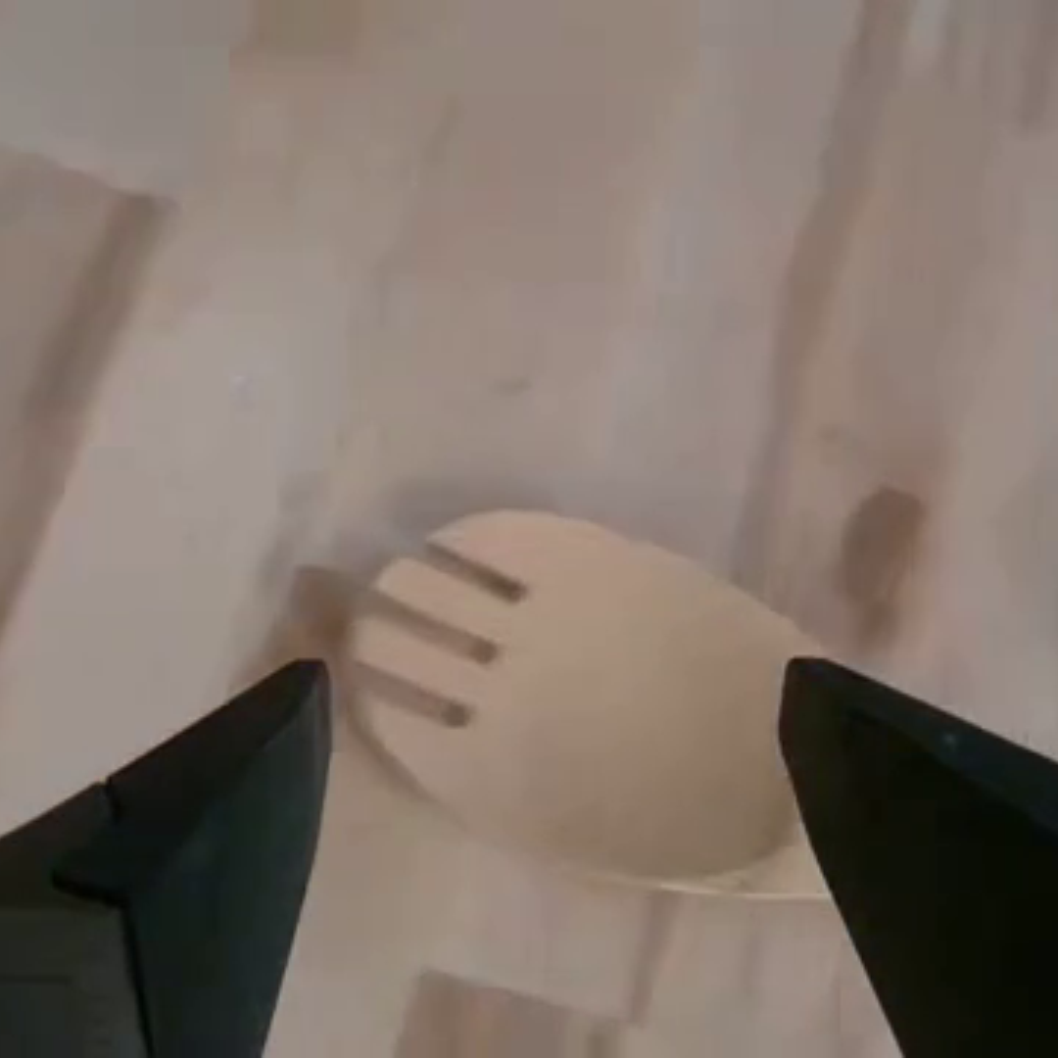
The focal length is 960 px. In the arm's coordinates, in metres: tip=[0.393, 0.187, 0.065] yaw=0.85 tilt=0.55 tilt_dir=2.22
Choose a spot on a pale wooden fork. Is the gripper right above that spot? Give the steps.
Pale wooden fork: at (598, 692)
Where the gripper would land: (495, 696)
Error right in the picture ≈ 0.020 m
Error up in the picture ≈ 0.002 m
Picture right, in the arm's axes = (cos(yaw), sin(yaw)) = (cos(0.85), sin(0.85)) = (0.660, 0.751)
Picture up, in the arm's axes = (-sin(yaw), cos(yaw)) = (-0.751, 0.660)
Move = error right · picture right + error up · picture up = 0.020 · (0.660, 0.751) + 0.002 · (-0.751, 0.660) = (0.012, 0.016) m
Target = tip + move = (0.393, 0.187) + (0.012, 0.016) = (0.405, 0.203) m
Distance to move = √(0.012² + 0.016²) = 0.02000 m
Lined up (within 0.02 m)? 0.02000 ≥ 0.02, so no
